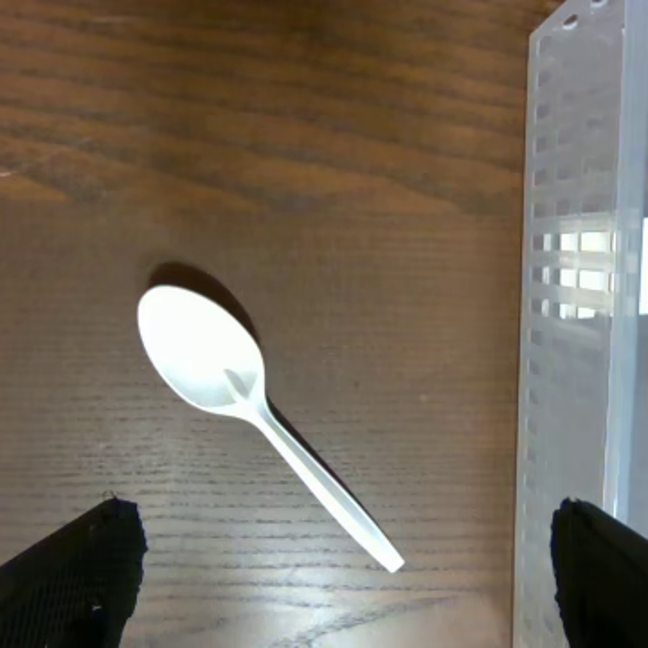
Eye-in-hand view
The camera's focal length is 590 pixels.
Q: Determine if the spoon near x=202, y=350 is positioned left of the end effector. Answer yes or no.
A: yes
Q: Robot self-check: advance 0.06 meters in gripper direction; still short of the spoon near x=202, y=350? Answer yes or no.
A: yes
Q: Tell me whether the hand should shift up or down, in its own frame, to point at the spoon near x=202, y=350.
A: down
